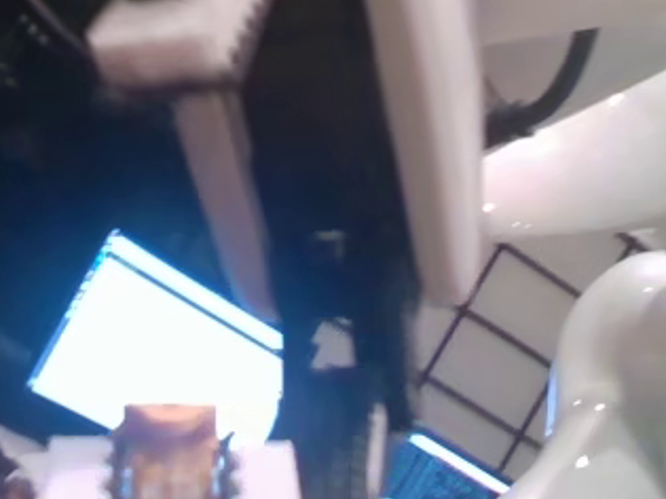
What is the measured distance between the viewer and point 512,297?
118.65 inches

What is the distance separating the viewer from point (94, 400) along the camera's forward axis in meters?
2.239

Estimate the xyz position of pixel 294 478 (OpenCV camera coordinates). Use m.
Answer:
(-0.004, 0.022, 0.127)

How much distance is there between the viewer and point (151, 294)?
2254 millimetres

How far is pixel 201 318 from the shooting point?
229.5 centimetres

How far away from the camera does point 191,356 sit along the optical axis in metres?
2.294

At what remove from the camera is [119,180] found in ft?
9.560

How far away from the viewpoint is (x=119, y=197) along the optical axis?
2.917 metres

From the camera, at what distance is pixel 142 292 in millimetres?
2249

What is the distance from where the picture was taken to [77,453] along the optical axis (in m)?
0.129
